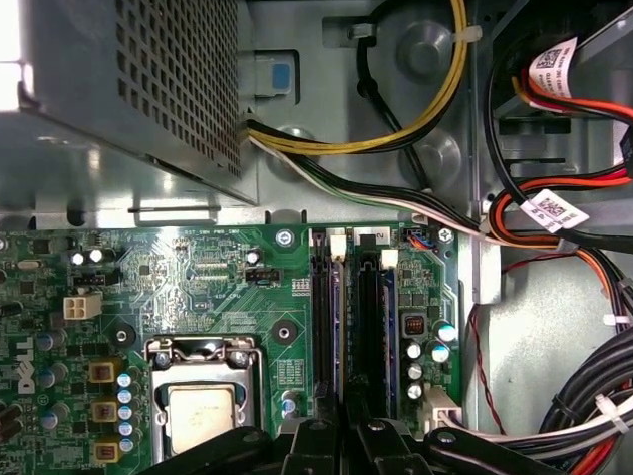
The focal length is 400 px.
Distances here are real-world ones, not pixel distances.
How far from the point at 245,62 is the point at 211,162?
0.250 feet

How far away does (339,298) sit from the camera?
0.556ft

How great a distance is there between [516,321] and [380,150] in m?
0.112

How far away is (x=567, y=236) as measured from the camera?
0.120 metres

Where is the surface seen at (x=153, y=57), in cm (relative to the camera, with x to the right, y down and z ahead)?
(-2.9, -3.3, 7.2)

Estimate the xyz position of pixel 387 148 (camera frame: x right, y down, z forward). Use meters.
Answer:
(0.028, -0.035, 0.158)

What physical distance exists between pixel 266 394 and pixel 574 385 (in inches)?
4.84

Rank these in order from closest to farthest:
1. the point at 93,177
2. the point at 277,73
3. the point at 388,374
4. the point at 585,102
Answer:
the point at 93,177 → the point at 585,102 → the point at 388,374 → the point at 277,73

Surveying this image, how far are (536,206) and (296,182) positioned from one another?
0.350 ft

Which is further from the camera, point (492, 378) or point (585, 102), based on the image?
point (492, 378)

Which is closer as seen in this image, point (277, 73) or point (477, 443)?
point (477, 443)

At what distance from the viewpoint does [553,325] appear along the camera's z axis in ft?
0.641

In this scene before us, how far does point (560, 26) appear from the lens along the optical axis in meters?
0.118

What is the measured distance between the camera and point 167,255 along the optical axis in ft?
0.596

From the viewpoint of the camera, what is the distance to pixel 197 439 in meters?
0.175

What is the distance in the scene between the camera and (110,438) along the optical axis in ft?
0.578

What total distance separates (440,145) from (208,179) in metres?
0.124

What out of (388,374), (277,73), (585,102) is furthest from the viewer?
(277,73)

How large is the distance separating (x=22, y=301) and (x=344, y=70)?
0.610 feet

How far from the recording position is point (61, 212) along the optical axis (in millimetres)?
183

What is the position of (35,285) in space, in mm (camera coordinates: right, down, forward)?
(-130, 22, 182)

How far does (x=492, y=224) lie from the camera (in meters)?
0.159

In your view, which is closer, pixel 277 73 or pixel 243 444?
pixel 243 444
